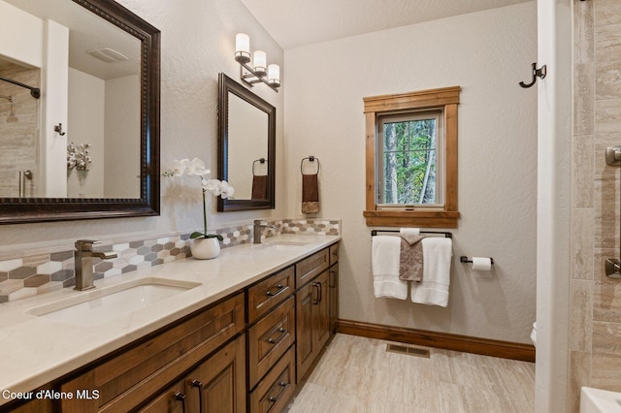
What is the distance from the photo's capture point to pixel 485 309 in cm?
218

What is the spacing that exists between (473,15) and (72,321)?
3.04 meters

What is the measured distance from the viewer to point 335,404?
5.34ft

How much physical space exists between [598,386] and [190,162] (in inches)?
77.5

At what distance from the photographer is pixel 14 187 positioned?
0.87 meters

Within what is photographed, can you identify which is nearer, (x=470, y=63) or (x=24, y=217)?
(x=24, y=217)

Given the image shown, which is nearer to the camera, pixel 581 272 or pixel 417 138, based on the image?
pixel 581 272

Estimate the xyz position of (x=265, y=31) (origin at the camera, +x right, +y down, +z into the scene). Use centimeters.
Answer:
(-39, -151, 240)

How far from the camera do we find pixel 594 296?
3.40 ft

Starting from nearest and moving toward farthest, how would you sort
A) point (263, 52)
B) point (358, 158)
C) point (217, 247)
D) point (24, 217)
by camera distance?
point (24, 217) < point (217, 247) < point (263, 52) < point (358, 158)

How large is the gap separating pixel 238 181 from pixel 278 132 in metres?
0.84

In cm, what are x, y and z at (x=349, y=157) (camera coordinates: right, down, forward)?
(35, -44, 251)

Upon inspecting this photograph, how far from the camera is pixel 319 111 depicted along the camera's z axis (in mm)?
2604

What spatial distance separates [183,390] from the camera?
0.82m

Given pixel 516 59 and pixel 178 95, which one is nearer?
pixel 178 95

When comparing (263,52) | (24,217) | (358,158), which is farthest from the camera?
(358,158)

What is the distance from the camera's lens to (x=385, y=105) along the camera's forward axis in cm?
239

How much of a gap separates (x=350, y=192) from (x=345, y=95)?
0.88 m

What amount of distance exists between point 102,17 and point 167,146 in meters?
0.56

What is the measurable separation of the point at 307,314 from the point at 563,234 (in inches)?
53.2

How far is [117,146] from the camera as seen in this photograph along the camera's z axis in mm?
1190

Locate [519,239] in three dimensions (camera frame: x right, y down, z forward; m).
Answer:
(1.58, 0.25, 2.11)

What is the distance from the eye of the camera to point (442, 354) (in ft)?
7.16
